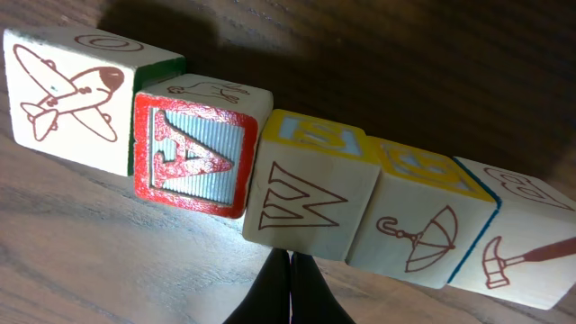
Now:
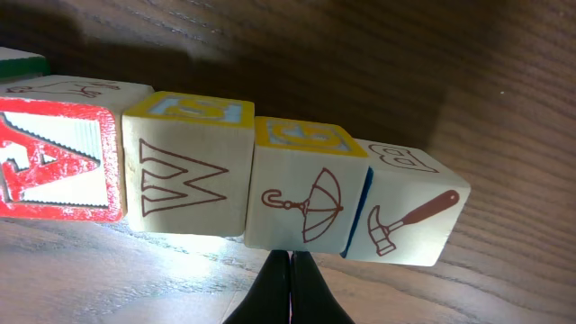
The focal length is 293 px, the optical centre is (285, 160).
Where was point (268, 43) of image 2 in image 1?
[391, 55]
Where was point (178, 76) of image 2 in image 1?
[296, 81]
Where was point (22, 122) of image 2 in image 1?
[177, 121]
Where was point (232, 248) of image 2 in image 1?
hidden
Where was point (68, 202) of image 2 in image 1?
[198, 195]
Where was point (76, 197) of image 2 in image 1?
[206, 192]
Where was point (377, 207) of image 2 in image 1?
[498, 238]
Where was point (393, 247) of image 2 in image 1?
[506, 283]
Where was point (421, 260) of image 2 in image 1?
[535, 301]
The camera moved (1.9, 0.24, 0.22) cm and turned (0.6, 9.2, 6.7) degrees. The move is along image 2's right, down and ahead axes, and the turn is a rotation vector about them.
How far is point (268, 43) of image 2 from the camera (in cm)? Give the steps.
Same point in image 1: (391, 55)
Lens distortion: small
With the camera's turn undone = (391, 55) rotated by (-0.6, -9.2, -6.7) degrees = (328, 54)
Shift in x = 328 − 268 = 60 px
Pixels from centre = 328 − 285 = 43 px
Depth = (focal length × move right − pixels from centre × move ahead) ÷ shift = (293 × 1.9 − 43 × 0.22) ÷ 60 = (556.7 − 9.46) ÷ 60 = 547.24 ÷ 60 = 9.1 cm
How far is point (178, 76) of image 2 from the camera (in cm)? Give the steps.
Same point in image 1: (296, 81)
Lens distortion: small
With the camera's turn undone = (296, 81) rotated by (-0.6, -9.2, -6.7) degrees = (240, 86)
Shift in x = 240 − 178 = 62 px
Pixels from centre = 240 − 285 = -45 px
Depth = (focal length × move right − pixels from centre × move ahead) ÷ shift = (293 × 1.9 − (-45) × 0.22) ÷ 62 = (556.7 − (-9.9)) ÷ 62 = 566.6 ÷ 62 = 9.1 cm
